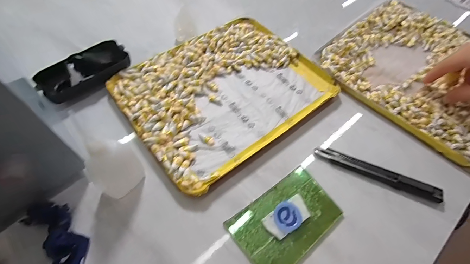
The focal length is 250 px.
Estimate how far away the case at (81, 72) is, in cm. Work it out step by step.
Opposite edges: (37, 90), (124, 47)
True span across the line of sight ≈ 12.4 cm
Apparent span = √((124 - 37)² + (90 - 47)²) = 97 px
Distance = focal length · true span / apparent span = 250 · 12.4 / 97 = 32.0 cm
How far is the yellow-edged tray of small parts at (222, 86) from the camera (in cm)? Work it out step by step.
Opposite edges: (149, 151), (290, 45)
True span across the line of sight ≈ 23.1 cm
Apparent span = √((290 - 149)² + (151 - 45)²) = 176 px
Distance = focal length · true span / apparent span = 250 · 23.1 / 176 = 32.8 cm
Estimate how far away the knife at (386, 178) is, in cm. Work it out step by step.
Opposite edges: (314, 151), (443, 197)
True span across the line of sight ≈ 14.9 cm
Apparent span = √((443 - 314)² + (197 - 151)²) = 137 px
Distance = focal length · true span / apparent span = 250 · 14.9 / 137 = 27.2 cm
